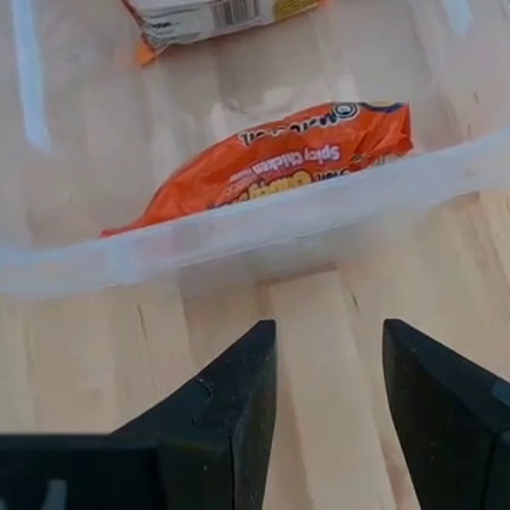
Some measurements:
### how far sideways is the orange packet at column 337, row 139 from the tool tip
8 mm right

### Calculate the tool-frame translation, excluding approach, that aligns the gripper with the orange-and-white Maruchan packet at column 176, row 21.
84 mm left, 93 mm up

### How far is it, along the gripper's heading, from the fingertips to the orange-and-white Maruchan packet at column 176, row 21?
227 mm

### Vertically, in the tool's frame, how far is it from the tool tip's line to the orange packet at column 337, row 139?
35 mm up

